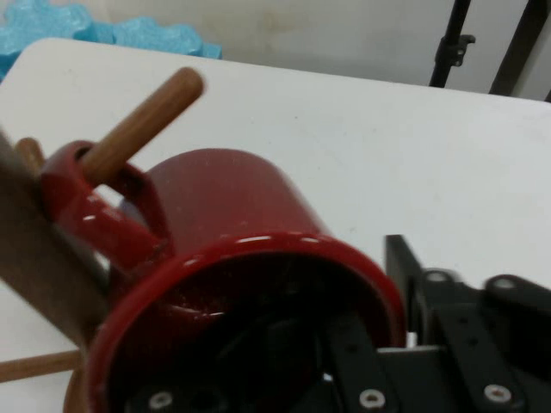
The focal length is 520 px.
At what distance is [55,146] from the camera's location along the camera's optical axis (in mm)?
510

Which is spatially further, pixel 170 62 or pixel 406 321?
pixel 170 62

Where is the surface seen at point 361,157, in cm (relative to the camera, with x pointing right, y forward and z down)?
(8.2, 49.9, -4.7)

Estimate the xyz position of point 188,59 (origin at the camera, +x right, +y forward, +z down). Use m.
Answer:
(-0.097, 0.577, -0.161)

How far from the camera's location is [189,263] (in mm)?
134

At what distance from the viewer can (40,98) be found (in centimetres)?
54.6

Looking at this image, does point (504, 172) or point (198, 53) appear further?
point (198, 53)

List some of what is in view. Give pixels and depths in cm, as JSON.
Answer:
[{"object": "red mug", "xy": [232, 198], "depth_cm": 16.2}]

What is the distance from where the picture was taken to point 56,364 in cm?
24.1

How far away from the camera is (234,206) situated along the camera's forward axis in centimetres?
15.5

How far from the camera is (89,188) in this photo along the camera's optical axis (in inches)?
5.68

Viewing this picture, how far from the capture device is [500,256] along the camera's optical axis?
438 mm

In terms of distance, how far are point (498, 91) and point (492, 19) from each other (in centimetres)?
17.2

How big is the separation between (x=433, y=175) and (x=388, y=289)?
353mm

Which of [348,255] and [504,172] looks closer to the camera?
[348,255]

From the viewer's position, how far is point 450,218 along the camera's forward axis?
0.460 m

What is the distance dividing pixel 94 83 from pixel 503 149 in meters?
0.420

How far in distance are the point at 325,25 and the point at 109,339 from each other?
3.073 feet
